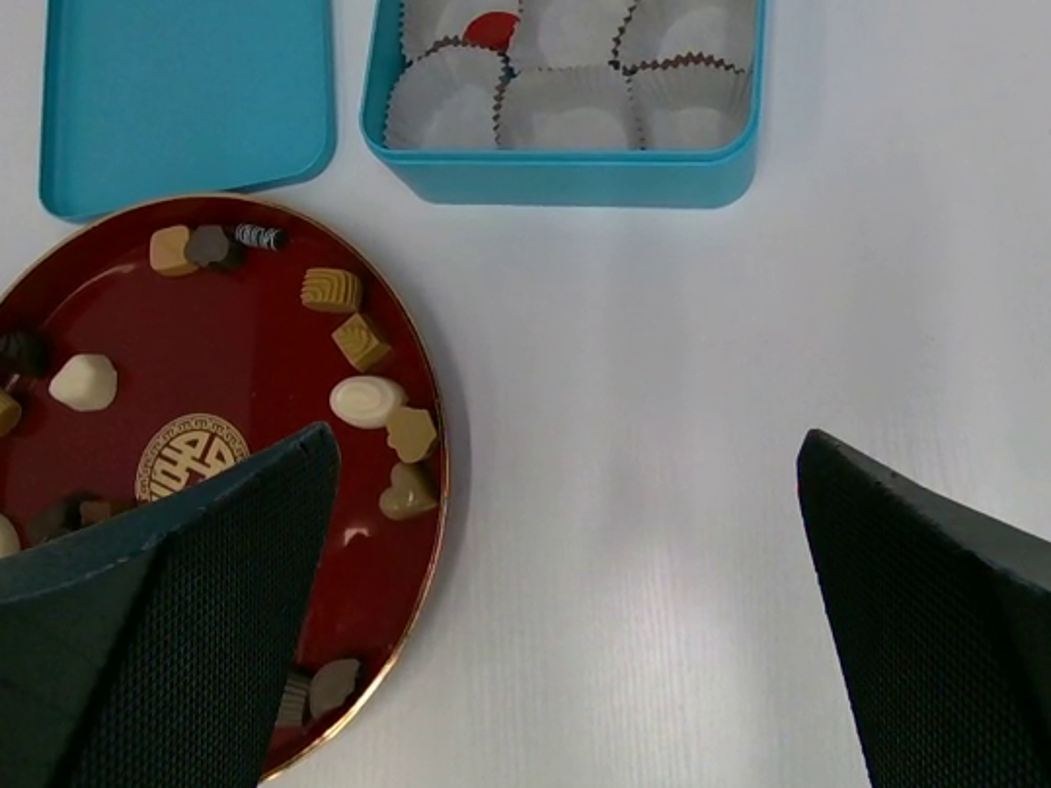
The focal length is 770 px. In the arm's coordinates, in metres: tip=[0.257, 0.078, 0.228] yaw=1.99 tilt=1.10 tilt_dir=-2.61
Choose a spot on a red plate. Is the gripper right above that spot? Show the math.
Red plate: at (227, 346)
Where the gripper would land: (673, 489)
Offset right in the picture ≈ -0.238 m
Offset up in the picture ≈ 0.077 m
Picture right, in the arm's axes = (cos(yaw), sin(yaw)) = (cos(1.99), sin(1.99)) = (-0.407, 0.913)
Picture up, in the arm's axes = (-sin(yaw), cos(yaw)) = (-0.913, -0.407)
Move = offset right × picture right + offset up × picture up = -0.238 × (-0.407, 0.913) + 0.077 × (-0.913, -0.407) = (0.027, -0.249) m
Goal = tip + move = (0.257, 0.078) + (0.027, -0.249) = (0.284, -0.171) m
Length of the move = √(0.027² + (-0.249)²) = 0.250 m
Lined up (within 0.02 m)? 0.250 ≥ 0.02, so no
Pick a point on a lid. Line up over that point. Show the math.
Lid: at (188, 82)
Where the gripper would land: (673, 489)
Offset right in the picture ≈ -0.281 m
Offset up in the picture ≈ 0.238 m
Picture right, in the arm's axes = (cos(yaw), sin(yaw)) = (cos(1.99), sin(1.99)) = (-0.407, 0.913)
Picture up, in the arm's axes = (-sin(yaw), cos(yaw)) = (-0.913, -0.407)
Move = offset right × picture right + offset up × picture up = -0.281 × (-0.407, 0.913) + 0.238 × (-0.913, -0.407) = (-0.103, -0.353) m
Goal = tip + move = (0.257, 0.078) + (-0.103, -0.353) = (0.154, -0.275) m
Length of the move = √((-0.103)² + (-0.353)²) = 0.368 m
Lined up before the move (within 0.02 m)? 0.368 ≥ 0.02, so no
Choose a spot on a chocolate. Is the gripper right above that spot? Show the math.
Chocolate: at (22, 354)
Where the gripper would land: (673, 489)
Offset right in the picture ≈ -0.353 m
Offset up in the picture ≈ 0.073 m
Picture right, in the arm's axes = (cos(yaw), sin(yaw)) = (cos(1.99), sin(1.99)) = (-0.407, 0.913)
Picture up, in the arm's axes = (-sin(yaw), cos(yaw)) = (-0.913, -0.407)
Move = offset right × picture right + offset up × picture up = -0.353 × (-0.407, 0.913) + 0.073 × (-0.913, -0.407) = (0.077, -0.352) m
Goal = tip + move = (0.257, 0.078) + (0.077, -0.352) = (0.334, -0.274) m
Length of the move = √(0.077² + (-0.352)²) = 0.360 m
Lined up (within 0.02 m)? 0.360 ≥ 0.02, so no
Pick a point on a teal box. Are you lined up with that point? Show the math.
Teal box: at (461, 178)
Where the gripper would land: (673, 489)
Offset right in the picture ≈ -0.095 m
Offset up in the picture ≈ 0.146 m
Picture right, in the arm's axes = (cos(yaw), sin(yaw)) = (cos(1.99), sin(1.99)) = (-0.407, 0.913)
Picture up, in the arm's axes = (-sin(yaw), cos(yaw)) = (-0.913, -0.407)
Move = offset right × picture right + offset up × picture up = -0.095 × (-0.407, 0.913) + 0.146 × (-0.913, -0.407) = (-0.095, -0.146) m
Goal = tip + move = (0.257, 0.078) + (-0.095, -0.146) = (0.162, -0.068) m
Length of the move = √((-0.095)² + (-0.146)²) = 0.174 m
Lined up (within 0.02 m)? 0.174 ≥ 0.02, so no
